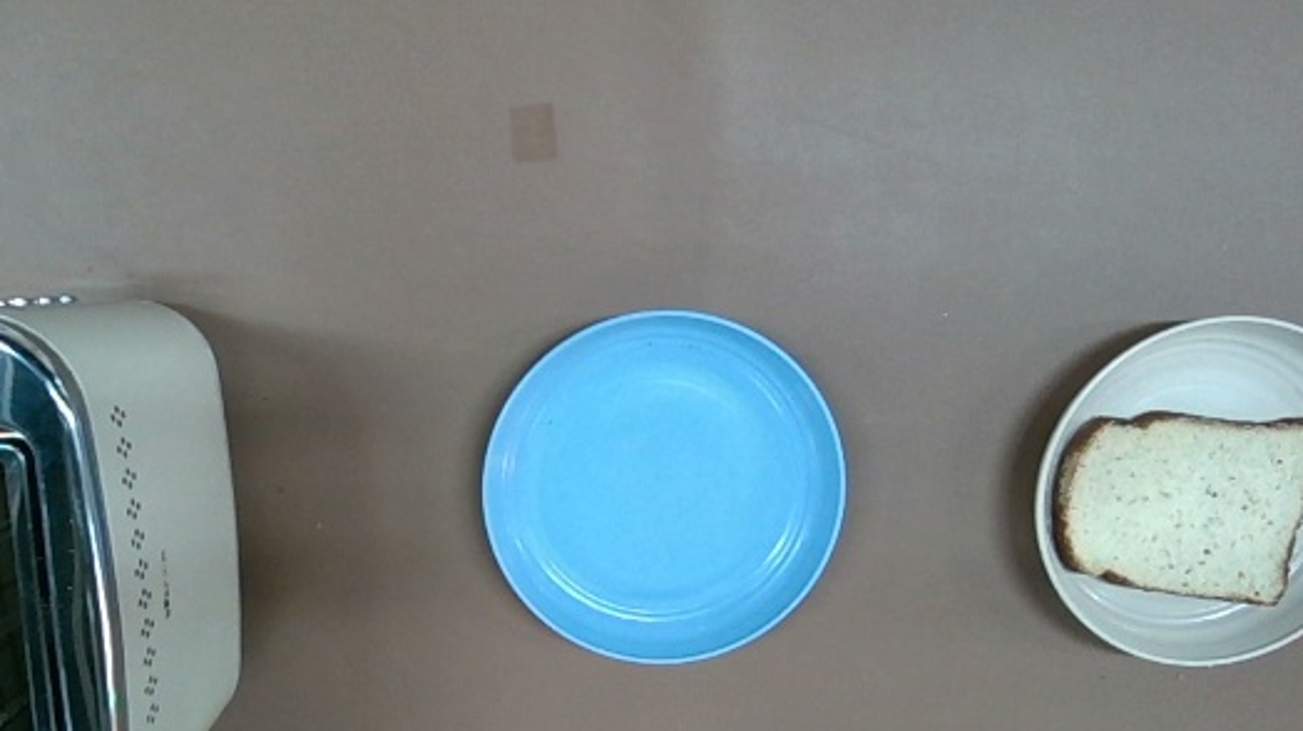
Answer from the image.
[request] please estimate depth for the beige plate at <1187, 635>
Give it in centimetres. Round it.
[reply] 55 centimetres.
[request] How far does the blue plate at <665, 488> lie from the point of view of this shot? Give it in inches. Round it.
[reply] 21 inches.
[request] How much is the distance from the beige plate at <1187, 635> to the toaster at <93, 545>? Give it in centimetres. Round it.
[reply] 58 centimetres.
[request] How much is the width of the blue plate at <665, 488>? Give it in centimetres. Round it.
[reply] 20 centimetres.
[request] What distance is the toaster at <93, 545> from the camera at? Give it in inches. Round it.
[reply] 15 inches.
